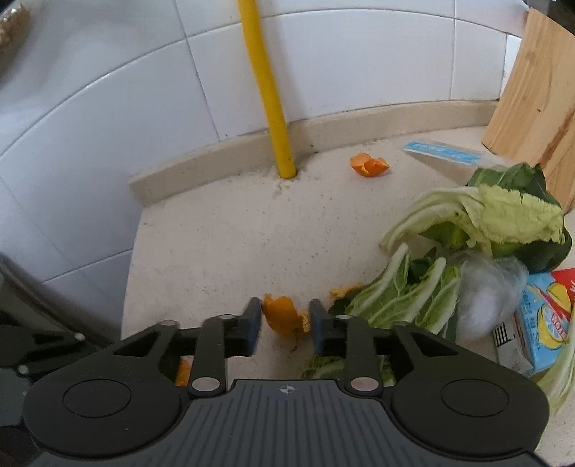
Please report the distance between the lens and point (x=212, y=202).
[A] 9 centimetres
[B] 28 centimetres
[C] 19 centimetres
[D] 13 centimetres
[B]
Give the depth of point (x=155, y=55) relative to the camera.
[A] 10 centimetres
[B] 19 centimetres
[B]
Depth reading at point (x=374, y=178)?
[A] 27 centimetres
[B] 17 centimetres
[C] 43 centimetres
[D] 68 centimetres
[A]
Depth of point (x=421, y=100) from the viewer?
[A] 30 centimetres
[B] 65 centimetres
[A]
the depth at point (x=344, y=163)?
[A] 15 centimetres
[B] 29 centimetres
[B]
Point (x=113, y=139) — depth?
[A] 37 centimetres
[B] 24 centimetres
[B]
